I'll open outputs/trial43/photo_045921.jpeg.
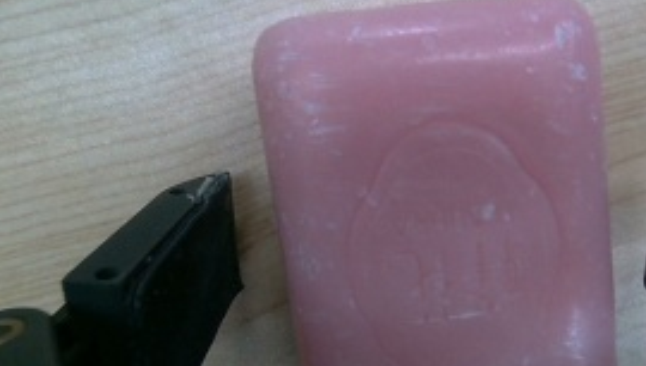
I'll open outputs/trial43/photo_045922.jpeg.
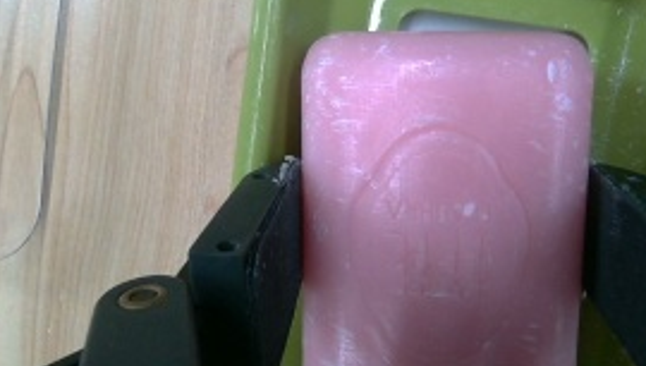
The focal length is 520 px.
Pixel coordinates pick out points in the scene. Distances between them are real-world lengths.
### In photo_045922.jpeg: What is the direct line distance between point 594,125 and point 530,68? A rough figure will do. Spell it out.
Forty-two millimetres.

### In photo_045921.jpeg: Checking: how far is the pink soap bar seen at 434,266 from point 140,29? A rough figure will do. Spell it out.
Seventy-one millimetres.

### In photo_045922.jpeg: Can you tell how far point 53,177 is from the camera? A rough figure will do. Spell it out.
One hundred sixty-three millimetres.

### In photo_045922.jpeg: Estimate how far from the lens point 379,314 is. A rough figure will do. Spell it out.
Eighty-one millimetres.

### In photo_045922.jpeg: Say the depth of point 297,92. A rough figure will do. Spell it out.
One hundred seven millimetres.

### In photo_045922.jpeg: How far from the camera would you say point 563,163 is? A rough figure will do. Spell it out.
Seventy-two millimetres.

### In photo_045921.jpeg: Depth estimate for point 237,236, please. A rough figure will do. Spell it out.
One hundred eight millimetres.

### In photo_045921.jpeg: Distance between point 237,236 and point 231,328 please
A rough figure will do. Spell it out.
Twenty millimetres.

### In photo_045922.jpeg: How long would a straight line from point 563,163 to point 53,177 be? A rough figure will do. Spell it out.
One hundred forty-five millimetres.

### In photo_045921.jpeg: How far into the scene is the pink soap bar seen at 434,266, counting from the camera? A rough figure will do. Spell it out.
Seventy-six millimetres.

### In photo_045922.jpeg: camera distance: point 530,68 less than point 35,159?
Yes.

